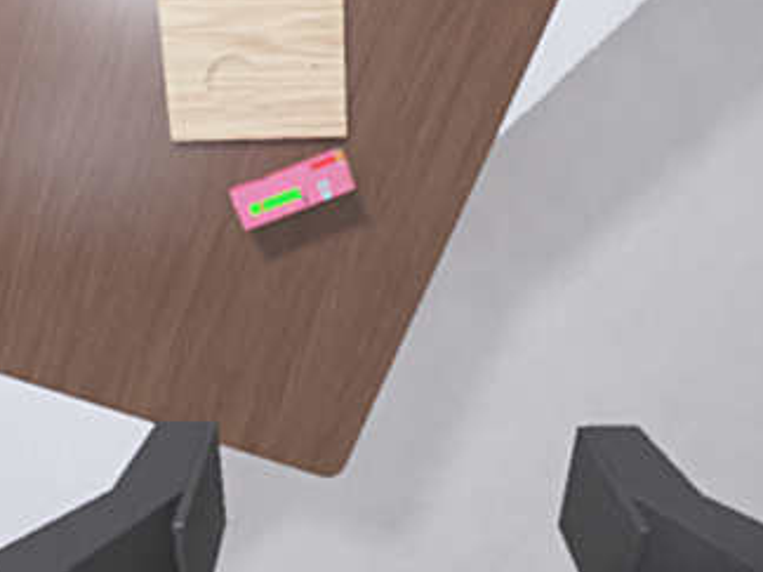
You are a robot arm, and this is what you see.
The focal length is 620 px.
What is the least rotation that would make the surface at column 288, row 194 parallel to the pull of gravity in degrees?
90
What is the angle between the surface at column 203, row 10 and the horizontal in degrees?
0
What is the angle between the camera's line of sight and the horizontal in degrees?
74
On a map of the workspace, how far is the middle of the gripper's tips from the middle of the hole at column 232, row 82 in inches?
4
